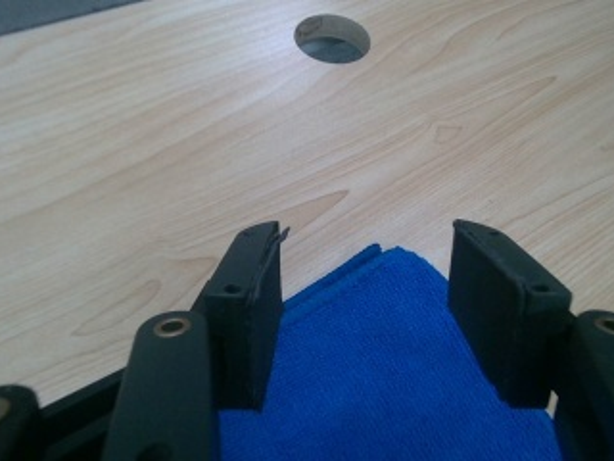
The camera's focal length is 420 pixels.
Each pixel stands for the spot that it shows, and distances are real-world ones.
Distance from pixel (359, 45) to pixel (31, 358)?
approximately 245 mm
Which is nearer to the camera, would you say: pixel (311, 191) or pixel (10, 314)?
pixel (10, 314)
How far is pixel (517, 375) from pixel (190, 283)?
approximately 137 mm
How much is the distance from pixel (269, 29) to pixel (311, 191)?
approximately 127 mm
